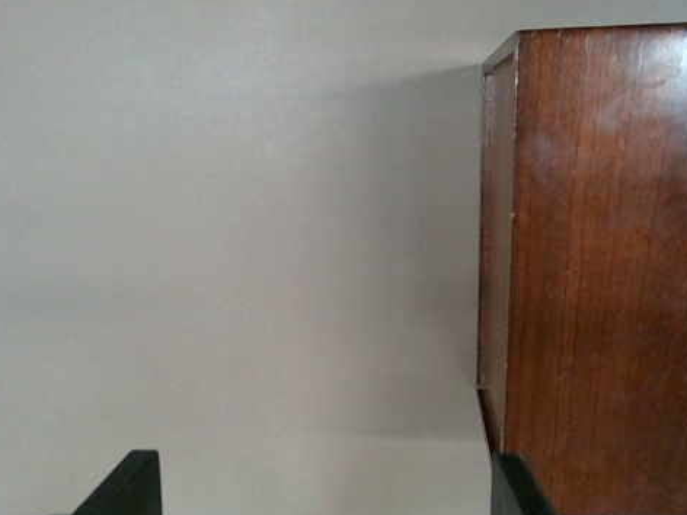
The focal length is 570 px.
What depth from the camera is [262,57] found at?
56.8 cm

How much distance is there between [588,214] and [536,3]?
26.7 cm

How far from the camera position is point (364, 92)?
562 millimetres

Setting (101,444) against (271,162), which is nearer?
(271,162)

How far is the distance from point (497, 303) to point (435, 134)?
0.661 feet

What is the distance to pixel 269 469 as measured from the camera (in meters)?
0.68

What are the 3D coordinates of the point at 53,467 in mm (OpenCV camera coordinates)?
(-372, 270, 724)

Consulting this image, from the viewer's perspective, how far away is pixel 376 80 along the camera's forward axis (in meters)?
0.56

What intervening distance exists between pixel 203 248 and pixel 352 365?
21.1 centimetres

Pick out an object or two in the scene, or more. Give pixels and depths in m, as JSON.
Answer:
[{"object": "box", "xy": [662, 280], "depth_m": 0.358}]

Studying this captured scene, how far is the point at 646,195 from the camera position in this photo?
348mm

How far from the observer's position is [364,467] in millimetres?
663

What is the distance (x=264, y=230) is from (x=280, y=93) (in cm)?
14.3

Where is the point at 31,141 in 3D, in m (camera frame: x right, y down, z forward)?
(-0.339, -0.126, 0.622)

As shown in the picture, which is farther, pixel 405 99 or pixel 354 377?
pixel 354 377

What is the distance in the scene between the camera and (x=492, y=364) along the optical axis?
47.9cm

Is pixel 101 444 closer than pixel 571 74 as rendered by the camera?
No

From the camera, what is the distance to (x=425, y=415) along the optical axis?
63.6cm
